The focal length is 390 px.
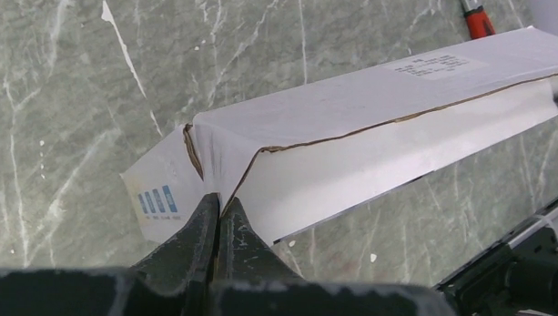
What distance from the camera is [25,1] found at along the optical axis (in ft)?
1.085

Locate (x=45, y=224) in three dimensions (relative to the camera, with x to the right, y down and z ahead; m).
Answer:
(-0.203, 0.058, 0.323)

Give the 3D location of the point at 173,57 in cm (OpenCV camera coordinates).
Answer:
(-10.6, -10.1, 38.5)

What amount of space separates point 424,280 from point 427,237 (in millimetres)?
52

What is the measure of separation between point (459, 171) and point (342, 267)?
215 millimetres

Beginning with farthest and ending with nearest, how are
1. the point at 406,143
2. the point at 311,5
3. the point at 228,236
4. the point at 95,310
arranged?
the point at 311,5
the point at 406,143
the point at 228,236
the point at 95,310

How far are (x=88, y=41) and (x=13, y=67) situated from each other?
0.227 feet

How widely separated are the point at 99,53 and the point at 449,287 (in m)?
0.485

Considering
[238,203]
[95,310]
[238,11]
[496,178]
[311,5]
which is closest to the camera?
[95,310]

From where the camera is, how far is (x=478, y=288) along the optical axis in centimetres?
52.0

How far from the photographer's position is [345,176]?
193 millimetres

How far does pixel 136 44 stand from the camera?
1.215 feet

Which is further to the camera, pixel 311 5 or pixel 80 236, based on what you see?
pixel 311 5

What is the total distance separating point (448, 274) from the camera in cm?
51.4

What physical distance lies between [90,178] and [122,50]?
4.93 inches

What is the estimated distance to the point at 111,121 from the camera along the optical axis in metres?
0.354

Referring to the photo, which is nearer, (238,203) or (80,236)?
(238,203)

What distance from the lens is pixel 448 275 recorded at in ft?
1.689

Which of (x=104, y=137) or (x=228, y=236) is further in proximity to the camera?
(x=104, y=137)

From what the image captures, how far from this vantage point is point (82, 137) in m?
0.342

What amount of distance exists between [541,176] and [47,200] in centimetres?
64.9

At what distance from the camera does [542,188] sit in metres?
0.606

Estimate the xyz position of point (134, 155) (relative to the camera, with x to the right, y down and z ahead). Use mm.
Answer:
(-137, -3, 361)
